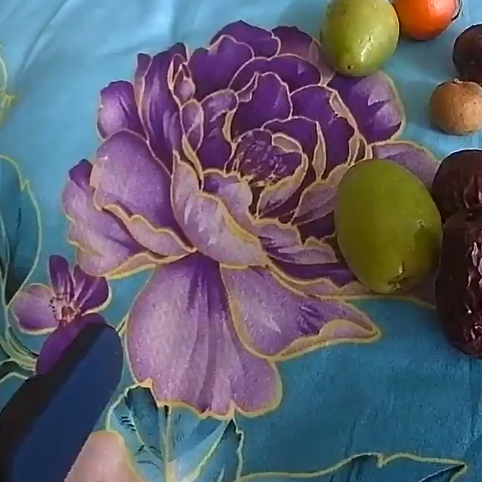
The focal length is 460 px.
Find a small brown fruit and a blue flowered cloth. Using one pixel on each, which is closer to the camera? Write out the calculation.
Small brown fruit: pixel (459, 106), depth ~ 18.9 cm
Blue flowered cloth: pixel (132, 140), depth ~ 21.6 cm
Compare the depths: 18.9 < 21.6
Answer: small brown fruit
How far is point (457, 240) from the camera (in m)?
0.143
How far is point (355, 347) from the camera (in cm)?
16.7
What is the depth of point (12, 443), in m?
0.058
